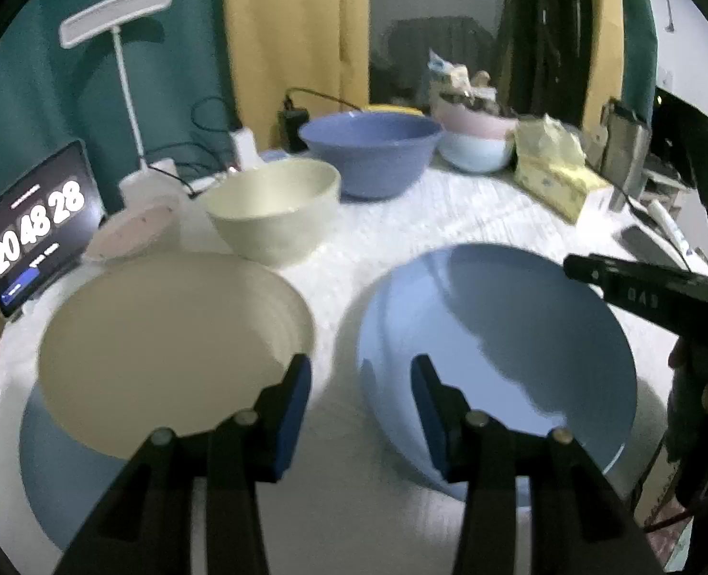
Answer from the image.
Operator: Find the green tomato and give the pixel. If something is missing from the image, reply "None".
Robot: None
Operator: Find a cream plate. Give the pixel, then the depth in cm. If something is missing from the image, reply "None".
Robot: column 168, row 354, 19.2 centimeters
